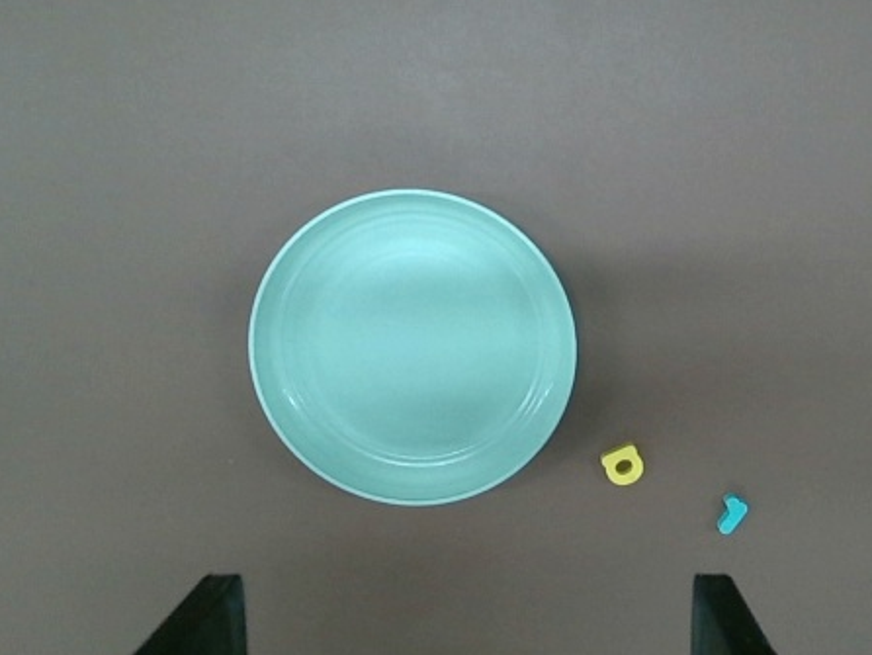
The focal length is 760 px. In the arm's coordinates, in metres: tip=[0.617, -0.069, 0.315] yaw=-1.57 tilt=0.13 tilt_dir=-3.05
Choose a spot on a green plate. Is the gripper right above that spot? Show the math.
Green plate: at (415, 339)
Where the gripper would land: (494, 293)
Error right in the picture: about -0.051 m
Error up in the picture: about -0.028 m
Picture right, in the arm's axes = (cos(yaw), sin(yaw)) = (cos(-1.57), sin(-1.57)) = (0.001, -1.000)
Picture up, in the arm's axes = (-sin(yaw), cos(yaw)) = (1.000, 0.001)
Move = error right * picture right + error up * picture up = -0.051 * (0.001, -1.000) + (-0.028) * (1.000, 0.001) = (-0.028, 0.051) m
Goal = tip + move = (0.617, -0.069) + (-0.028, 0.051) = (0.589, -0.018) m
Length of the move = sqrt((-0.028)^2 + 0.051^2) = 0.058 m
Lined up (within 0.02 m)? 0.058 >= 0.02, so no
